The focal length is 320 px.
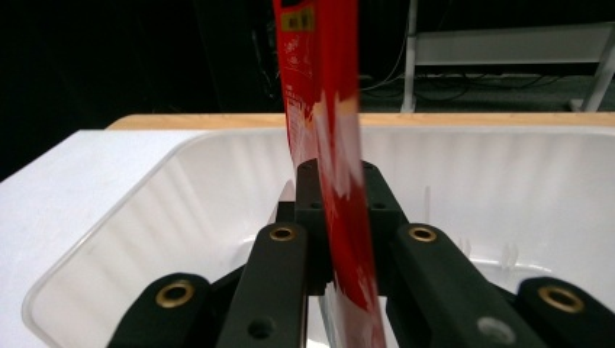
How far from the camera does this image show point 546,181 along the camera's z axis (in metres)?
0.156

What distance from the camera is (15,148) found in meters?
0.931

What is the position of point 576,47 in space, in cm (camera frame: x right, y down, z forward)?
(112.3, -52.8, 130.6)

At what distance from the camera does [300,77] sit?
0.341ft

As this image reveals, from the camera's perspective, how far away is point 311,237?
0.080 metres

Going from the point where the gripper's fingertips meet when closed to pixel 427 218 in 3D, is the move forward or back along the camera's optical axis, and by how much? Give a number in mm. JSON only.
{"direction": "forward", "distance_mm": 71}

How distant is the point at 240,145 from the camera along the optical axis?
190 mm

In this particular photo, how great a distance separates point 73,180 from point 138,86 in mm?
1113

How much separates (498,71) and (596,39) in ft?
1.488

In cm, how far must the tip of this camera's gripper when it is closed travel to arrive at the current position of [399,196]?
8.4

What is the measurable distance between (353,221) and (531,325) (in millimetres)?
36

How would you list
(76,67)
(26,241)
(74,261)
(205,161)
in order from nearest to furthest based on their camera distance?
(74,261) → (205,161) → (26,241) → (76,67)

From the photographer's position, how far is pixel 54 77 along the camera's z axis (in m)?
1.016

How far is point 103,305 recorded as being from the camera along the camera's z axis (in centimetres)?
13.7

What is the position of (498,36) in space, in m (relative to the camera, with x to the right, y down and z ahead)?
(0.840, -0.601, 1.373)

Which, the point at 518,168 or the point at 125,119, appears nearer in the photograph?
the point at 518,168

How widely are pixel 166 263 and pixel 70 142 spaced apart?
37.6 centimetres

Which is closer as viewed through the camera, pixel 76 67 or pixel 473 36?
pixel 76 67

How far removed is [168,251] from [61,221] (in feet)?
0.668

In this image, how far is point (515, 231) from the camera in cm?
17.7

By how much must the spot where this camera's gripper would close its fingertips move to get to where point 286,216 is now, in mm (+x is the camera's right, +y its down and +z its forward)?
(-15, 6, -22)

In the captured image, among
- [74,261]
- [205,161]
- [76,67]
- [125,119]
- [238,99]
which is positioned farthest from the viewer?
[238,99]

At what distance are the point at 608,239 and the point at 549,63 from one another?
1.665 m

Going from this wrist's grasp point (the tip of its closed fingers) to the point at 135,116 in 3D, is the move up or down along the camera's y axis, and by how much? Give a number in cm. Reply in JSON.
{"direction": "up", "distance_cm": 9.9}

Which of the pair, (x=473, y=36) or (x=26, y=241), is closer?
(x=26, y=241)

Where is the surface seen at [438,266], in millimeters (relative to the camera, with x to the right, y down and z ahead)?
(26, 18, 61)

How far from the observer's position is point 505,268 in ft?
0.615
